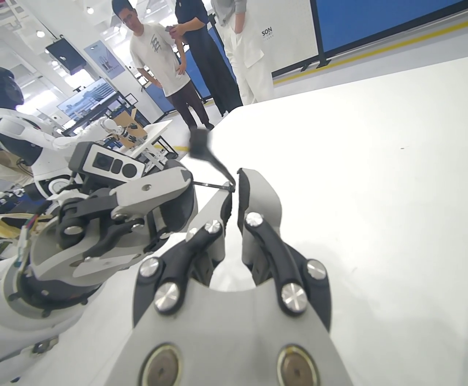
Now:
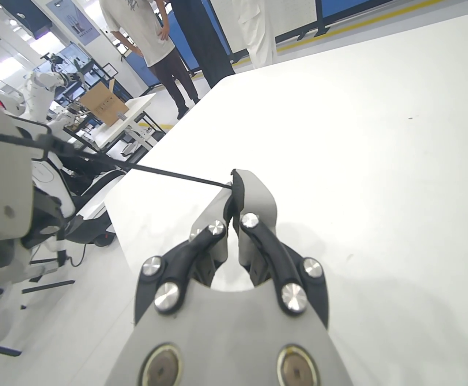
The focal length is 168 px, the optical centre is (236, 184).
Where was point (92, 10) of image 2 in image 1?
[120, 51]
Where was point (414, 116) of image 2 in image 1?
[405, 146]
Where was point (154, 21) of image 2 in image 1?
[173, 60]
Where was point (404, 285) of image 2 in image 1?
[402, 294]
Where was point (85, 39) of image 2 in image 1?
[111, 74]
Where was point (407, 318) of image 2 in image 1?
[406, 323]
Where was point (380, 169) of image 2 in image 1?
[377, 192]
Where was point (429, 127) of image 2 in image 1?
[418, 156]
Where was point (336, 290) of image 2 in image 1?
[343, 299]
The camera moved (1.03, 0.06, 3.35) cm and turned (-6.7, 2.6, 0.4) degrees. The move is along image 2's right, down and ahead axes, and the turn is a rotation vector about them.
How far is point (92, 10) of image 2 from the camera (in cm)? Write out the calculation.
In image 1: (120, 51)
Lens distortion: too large to triangulate
Estimated depth ≈ 311.2 cm
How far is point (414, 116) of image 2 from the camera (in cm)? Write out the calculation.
In image 1: (405, 146)
Lens distortion: small
Without the rotation = (405, 146) rotated by (6.7, -2.6, -0.4) degrees = (395, 126)
Parallax in x = 395 − 414 = -19 px
Pixels from centre = 395 − 236 = 159 px
Depth = (focal length × move right − pixels from centre × move ahead) ÷ parallax = (168 × 1.03 − 159 × 3.35) ÷ (-19) = (173.04 − 532.65) ÷ (-19) = -359.61 ÷ (-19) = 18.9 cm
